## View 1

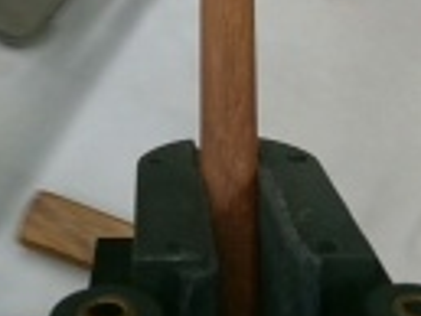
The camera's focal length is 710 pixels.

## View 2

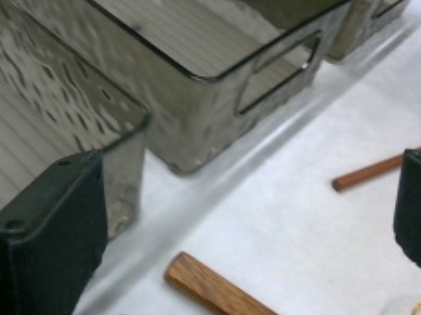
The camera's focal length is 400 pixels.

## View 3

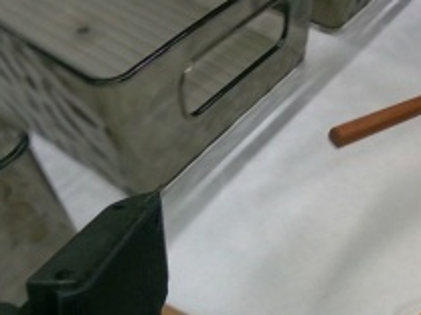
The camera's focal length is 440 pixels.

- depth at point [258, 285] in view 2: 0.200 meters
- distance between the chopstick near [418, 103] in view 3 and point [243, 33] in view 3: 0.154 meters
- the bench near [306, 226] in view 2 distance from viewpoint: 0.226 meters
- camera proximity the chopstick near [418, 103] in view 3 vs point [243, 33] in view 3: the chopstick near [418, 103] in view 3
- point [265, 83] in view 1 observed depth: 0.211 meters
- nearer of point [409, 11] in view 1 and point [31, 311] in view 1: point [31, 311] in view 1
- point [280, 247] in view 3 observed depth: 0.201 meters
